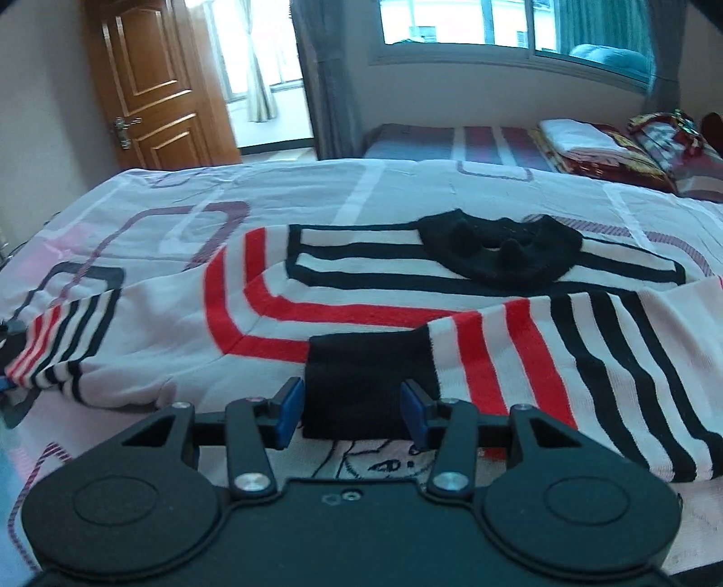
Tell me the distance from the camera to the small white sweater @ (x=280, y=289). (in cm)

26.9

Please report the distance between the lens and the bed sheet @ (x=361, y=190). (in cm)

40.1

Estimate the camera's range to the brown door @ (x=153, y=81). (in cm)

130.8

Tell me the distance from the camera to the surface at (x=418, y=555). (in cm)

4.1

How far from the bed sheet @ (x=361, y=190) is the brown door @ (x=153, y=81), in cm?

182.4

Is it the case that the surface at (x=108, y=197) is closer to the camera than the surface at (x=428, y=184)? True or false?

false

